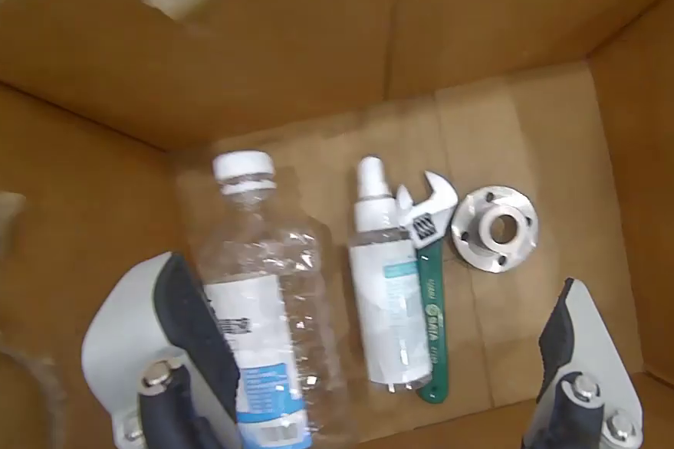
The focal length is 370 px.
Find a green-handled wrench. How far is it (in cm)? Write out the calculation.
Location: (426, 219)
Edge pixels: (427, 199), (448, 385)
Span in the image = √((448 - 427)² + (385 - 199)²) = 187 px
Physical span ≈ 12.4 cm
Depth = focal length · physical span / span in the image = 370 · 12.4 / 187 = 24.5 cm
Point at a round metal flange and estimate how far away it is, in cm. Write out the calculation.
Location: (494, 225)
Edge pixels: (494, 185), (494, 272)
Span in the image = 272 - 185 = 87 px
Physical span ≈ 5.6 cm
Depth = focal length · physical span / span in the image = 370 · 5.6 / 87 = 23.8 cm
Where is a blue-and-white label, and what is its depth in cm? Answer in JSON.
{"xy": [273, 421], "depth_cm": 18.8}
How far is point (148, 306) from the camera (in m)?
0.085
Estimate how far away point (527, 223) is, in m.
0.234
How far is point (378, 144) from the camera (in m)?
0.243
